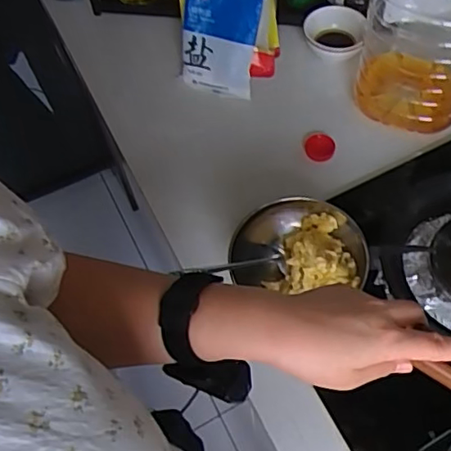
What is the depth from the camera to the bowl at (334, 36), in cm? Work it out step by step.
Opposite edges: (302, 31), (365, 31)
Actual size across the line of sight ~ 9.8 cm
Size in pixels = 365 - 302 = 63 px
Focal length ~ 560 px
Distance = focal length * actual size / size in pixels = 560 * 9.8 / 63 = 87.1 cm
